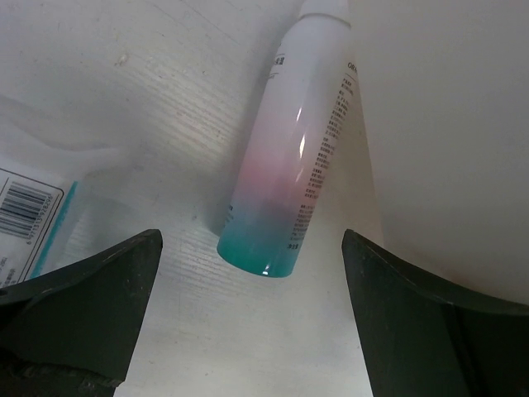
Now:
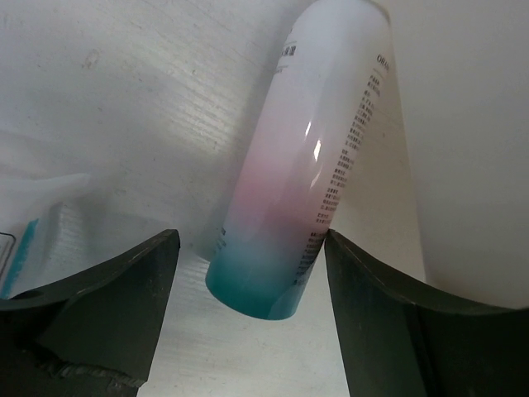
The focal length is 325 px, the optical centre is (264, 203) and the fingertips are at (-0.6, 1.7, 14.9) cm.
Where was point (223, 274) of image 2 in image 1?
[232, 240]
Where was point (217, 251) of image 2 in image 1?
[226, 223]
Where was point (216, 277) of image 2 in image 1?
[223, 241]
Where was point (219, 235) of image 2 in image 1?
[227, 210]
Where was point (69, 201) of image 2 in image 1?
[98, 172]
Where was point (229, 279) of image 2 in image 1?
[237, 244]
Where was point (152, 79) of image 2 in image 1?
[170, 77]
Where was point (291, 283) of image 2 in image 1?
[286, 246]
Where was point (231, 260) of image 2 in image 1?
[237, 231]
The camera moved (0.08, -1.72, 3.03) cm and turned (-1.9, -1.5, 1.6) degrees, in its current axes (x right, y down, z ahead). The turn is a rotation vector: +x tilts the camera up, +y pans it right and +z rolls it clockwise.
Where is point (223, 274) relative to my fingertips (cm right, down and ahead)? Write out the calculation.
Same point in image 1: (232, 240)
Lens distortion: small
Without the rotation = (232, 240) rotated by (1.9, 1.5, -1.6) degrees = (242, 230)
Disparity in y = 230 − 274 = -44 px
Pixels from centre = 230 − 203 = 27 px
Depth = (focal length × move down − pixels from centre × move ahead) / disparity = (325 × (-1.72) − 27 × 3.03) / (-44) = (-559 − 81.81) / (-44) = -640.81 / (-44) = 14.6 cm
Right of the camera = (x − centre x) × depth / focal length = (223 − 264) × 14.6 / 325 = -1.8 cm
Down from the camera = (y − centre y) × depth / focal length = (274 − 203) × 14.6 / 325 = 3.2 cm
From the fingertips = (right, down, depth) − fingertips = (-1.8, 3.2, 14.6) − (-0.6, 1.7, 14.9) = (-1.2, 1.5, -0.3) cm
Between the fingers? yes
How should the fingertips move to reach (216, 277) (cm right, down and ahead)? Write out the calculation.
Same point in image 1: (223, 241)
Lens distortion: small
Without the rotation = (223, 241) rotated by (1.9, 1.5, -1.6) degrees = (233, 231)
Disparity in y = 231 − 277 = -46 px
Pixels from centre = 231 − 203 = 28 px
Depth = (focal length × move down − pixels from centre × move ahead) / disparity = (325 × (-1.72) − 28 × 3.03) / (-46) = (-559 − 84.84) / (-46) = -643.84 / (-46) = 14.0 cm
Right of the camera = (x − centre x) × depth / focal length = (216 − 264) × 14.0 / 325 = -2.1 cm
Down from the camera = (y − centre y) × depth / focal length = (277 − 203) × 14.0 / 325 = 3.2 cm
From the fingertips = (right, down, depth) − fingertips = (-2.1, 3.2, 14.0) − (-0.6, 1.7, 14.9) = (-1.5, 1.5, -0.9) cm
Between the fingers? yes
